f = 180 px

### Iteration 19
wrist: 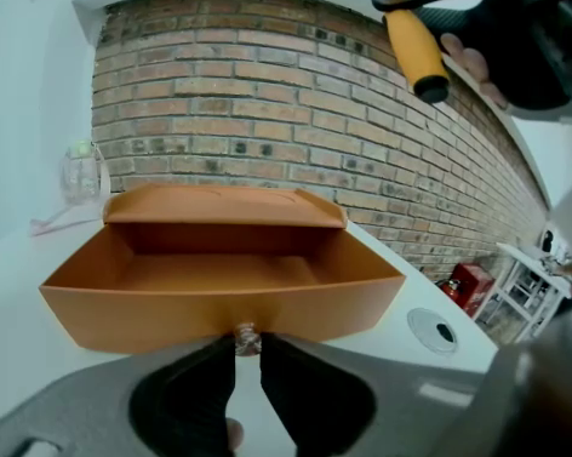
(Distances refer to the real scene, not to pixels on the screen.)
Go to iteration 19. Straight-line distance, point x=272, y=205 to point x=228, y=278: 97 millimeters.
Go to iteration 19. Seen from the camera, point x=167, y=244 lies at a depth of 181 millimeters.

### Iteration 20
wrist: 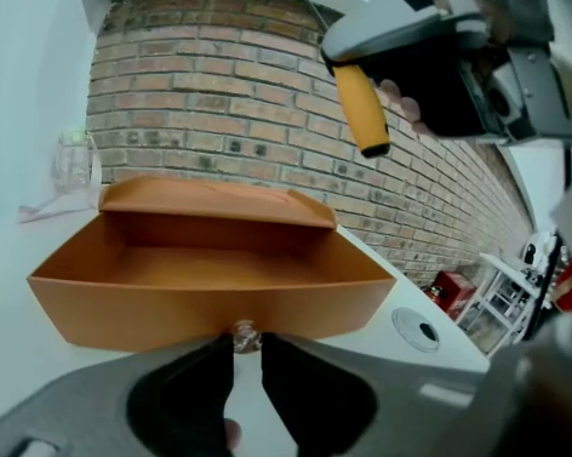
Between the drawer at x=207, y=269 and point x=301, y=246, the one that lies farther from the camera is point x=301, y=246.
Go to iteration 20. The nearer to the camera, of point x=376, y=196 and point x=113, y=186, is point x=113, y=186.

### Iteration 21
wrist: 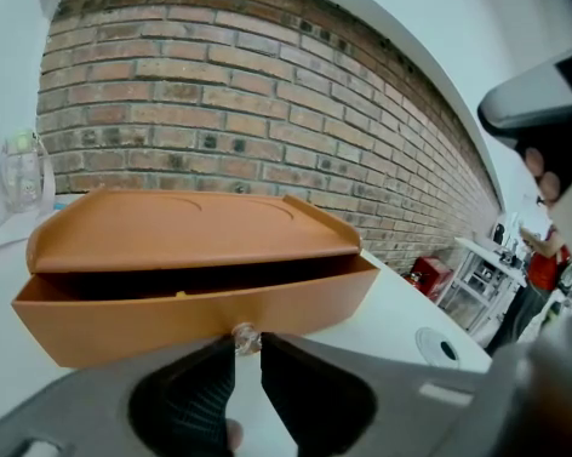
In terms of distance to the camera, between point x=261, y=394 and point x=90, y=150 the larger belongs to point x=90, y=150.
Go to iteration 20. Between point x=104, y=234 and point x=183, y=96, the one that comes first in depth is point x=104, y=234.
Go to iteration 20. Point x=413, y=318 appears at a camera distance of 190 millimeters.
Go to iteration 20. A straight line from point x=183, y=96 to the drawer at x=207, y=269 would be 540 millimeters long.
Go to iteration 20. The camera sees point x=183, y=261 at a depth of 178 millimeters.
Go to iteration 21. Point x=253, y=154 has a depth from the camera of 495 millimeters.
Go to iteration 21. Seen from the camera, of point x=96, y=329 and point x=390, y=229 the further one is point x=390, y=229.
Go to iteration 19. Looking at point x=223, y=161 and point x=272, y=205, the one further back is point x=223, y=161.
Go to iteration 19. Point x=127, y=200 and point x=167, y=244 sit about 66 millimeters from each other.
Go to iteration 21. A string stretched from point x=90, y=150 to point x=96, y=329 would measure 514 millimeters.
